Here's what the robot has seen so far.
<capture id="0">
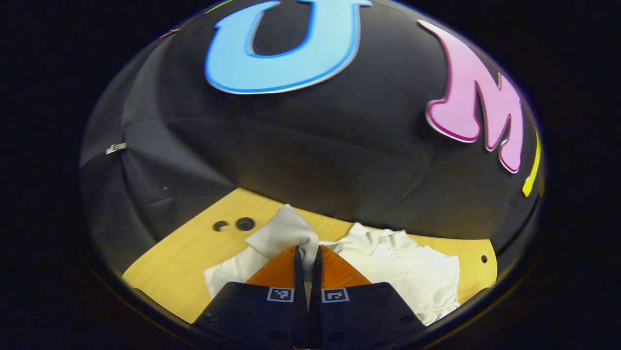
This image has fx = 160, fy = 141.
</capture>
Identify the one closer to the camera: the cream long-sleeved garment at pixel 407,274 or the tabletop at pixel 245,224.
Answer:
The cream long-sleeved garment.
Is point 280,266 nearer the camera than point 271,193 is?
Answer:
Yes.
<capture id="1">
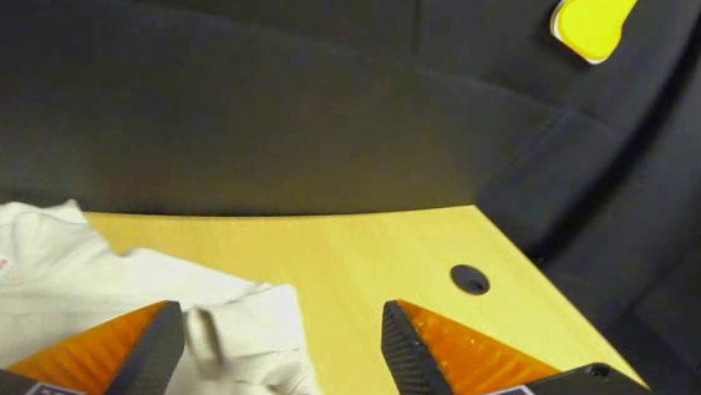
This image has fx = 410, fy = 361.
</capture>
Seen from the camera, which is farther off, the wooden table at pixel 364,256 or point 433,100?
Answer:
The wooden table at pixel 364,256.
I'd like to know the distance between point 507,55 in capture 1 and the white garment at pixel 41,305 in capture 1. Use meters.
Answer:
0.429 m.
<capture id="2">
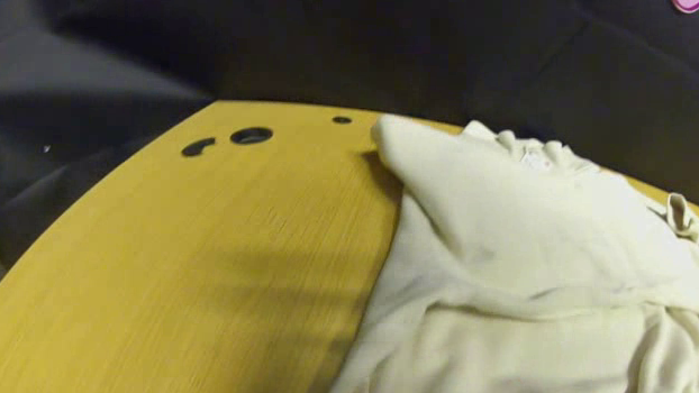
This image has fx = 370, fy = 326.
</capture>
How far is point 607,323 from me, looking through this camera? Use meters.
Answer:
0.208 m.
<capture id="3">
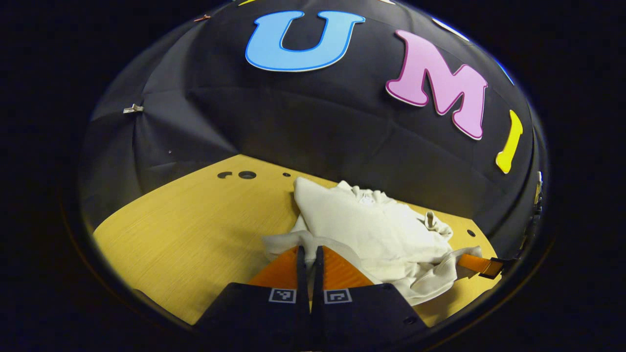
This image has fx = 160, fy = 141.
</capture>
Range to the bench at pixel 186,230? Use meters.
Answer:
0.190 m.
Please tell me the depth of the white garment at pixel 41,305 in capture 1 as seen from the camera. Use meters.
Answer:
0.223 m.
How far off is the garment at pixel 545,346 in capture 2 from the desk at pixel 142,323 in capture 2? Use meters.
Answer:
0.282 m.
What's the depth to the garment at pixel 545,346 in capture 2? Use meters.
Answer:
0.192 m.
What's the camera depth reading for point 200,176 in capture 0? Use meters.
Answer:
0.434 m.
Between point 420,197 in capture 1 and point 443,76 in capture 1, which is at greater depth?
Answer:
Point 420,197 in capture 1.
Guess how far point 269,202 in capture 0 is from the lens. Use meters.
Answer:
0.460 m.
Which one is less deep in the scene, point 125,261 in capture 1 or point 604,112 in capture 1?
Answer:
Point 125,261 in capture 1.
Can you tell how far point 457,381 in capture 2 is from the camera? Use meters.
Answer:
0.171 m.
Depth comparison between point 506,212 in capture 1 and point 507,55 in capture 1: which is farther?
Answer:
Point 506,212 in capture 1.
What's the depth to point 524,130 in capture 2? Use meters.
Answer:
0.461 m.
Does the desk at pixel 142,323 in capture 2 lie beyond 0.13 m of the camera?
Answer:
Yes.
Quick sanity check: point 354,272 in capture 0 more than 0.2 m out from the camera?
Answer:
No.
